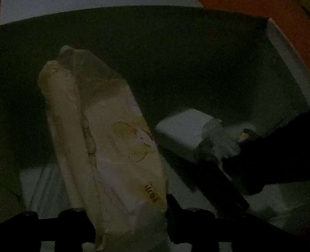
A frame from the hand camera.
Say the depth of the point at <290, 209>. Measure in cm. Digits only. 26.0
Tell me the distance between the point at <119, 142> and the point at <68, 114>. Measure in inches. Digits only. 1.5
